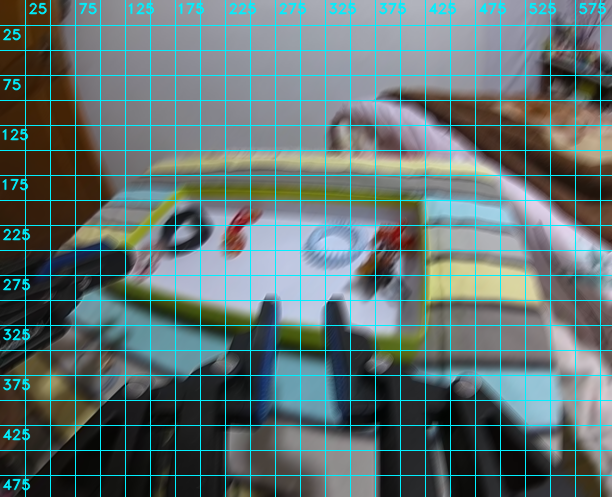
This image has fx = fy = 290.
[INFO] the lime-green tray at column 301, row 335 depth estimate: 18 centimetres
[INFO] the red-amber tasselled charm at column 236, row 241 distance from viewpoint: 28 centimetres
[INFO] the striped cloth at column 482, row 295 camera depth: 20 centimetres
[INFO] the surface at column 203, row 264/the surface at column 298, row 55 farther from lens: The surface at column 298, row 55
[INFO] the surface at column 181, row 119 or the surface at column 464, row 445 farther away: The surface at column 181, row 119
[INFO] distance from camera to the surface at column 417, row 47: 113 centimetres
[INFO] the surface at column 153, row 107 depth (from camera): 104 centimetres
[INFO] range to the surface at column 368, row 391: 7 centimetres
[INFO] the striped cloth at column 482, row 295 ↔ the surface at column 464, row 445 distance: 18 centimetres
